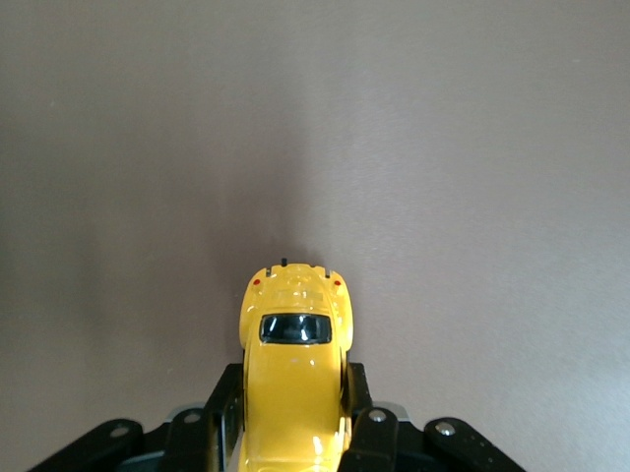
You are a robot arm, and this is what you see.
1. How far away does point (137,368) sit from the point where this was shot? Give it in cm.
Approx. 19.0 cm
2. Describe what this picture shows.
A yellow toy car is held between the black jaws of a gripper in front of a plain greyish surface.
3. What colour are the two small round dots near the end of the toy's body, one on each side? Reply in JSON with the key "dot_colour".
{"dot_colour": "red"}
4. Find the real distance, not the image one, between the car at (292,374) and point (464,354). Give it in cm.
Approx. 11.1 cm
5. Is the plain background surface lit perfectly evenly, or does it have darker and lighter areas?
Darker and lighter areas
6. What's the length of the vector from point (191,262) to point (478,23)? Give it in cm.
Approx. 17.8 cm
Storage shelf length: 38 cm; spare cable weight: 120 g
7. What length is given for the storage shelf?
38 cm
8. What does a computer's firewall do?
It monitors and filters network traffic to block unwanted connections.
